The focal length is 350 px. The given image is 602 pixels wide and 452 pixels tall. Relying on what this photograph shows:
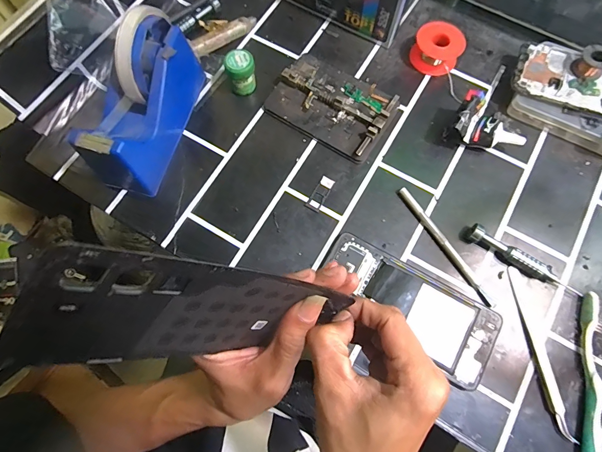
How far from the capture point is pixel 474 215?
0.356 metres

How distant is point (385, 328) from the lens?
207 millimetres

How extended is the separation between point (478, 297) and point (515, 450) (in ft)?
0.417

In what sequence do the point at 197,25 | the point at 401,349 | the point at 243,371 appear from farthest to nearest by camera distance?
1. the point at 197,25
2. the point at 243,371
3. the point at 401,349

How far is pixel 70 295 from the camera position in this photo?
12.8cm

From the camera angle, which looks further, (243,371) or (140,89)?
(140,89)

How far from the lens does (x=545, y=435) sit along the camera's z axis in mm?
299

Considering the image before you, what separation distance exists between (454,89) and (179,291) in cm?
38.1

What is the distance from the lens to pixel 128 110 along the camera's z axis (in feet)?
1.058

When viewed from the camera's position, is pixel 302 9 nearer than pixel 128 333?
No

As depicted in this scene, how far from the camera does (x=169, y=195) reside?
1.183ft

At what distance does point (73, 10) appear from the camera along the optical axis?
1.099ft

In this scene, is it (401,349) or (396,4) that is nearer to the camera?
(401,349)

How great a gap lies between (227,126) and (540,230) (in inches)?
13.46

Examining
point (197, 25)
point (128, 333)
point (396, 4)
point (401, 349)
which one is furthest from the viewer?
point (197, 25)

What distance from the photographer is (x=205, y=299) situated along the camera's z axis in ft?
0.547

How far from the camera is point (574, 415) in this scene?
303mm

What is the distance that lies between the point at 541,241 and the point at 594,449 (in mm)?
177

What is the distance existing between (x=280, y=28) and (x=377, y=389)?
0.414 metres

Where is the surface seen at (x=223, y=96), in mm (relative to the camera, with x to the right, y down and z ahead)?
(-91, -151, 407)

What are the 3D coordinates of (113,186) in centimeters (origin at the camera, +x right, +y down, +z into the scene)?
(-19.3, -4.1, 35.7)

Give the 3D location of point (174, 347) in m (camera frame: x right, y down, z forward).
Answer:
(-0.067, 0.064, 0.182)

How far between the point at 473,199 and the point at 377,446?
10.55 inches
